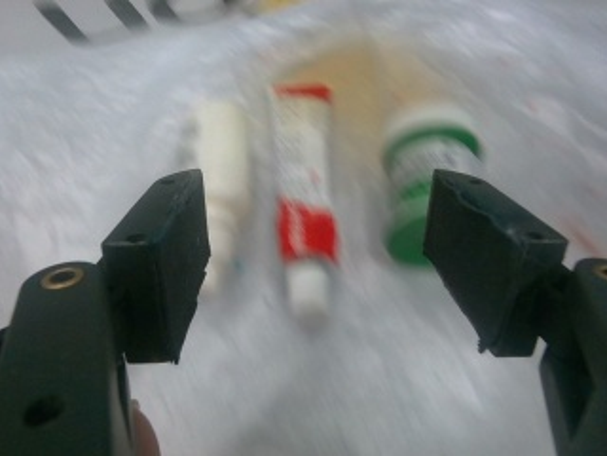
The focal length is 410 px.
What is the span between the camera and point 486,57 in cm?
24.6

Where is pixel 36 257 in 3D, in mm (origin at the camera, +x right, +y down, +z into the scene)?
(-106, 12, 160)

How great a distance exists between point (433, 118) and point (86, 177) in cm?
15.2

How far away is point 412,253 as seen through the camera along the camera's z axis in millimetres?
157

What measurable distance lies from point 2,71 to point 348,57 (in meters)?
0.190

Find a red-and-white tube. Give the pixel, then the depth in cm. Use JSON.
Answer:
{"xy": [306, 190], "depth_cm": 16.8}

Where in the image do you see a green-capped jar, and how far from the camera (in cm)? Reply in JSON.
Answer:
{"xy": [420, 175], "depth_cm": 15.0}

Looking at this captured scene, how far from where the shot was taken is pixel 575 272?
73 millimetres

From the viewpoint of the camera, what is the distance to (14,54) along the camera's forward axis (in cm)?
22.5

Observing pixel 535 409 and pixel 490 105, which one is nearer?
pixel 535 409

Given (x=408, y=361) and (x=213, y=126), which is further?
(x=213, y=126)

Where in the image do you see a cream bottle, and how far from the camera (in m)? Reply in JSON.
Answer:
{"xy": [220, 160], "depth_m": 0.193}

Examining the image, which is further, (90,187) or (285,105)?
(285,105)

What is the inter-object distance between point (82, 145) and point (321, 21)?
0.159 metres

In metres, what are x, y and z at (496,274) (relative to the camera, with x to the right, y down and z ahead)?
(0.039, 0.009, 0.083)

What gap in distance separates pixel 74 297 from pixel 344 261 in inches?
4.45

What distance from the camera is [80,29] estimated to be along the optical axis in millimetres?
240

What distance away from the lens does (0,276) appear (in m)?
0.155

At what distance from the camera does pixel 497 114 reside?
0.219m

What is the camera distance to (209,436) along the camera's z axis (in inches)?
5.14
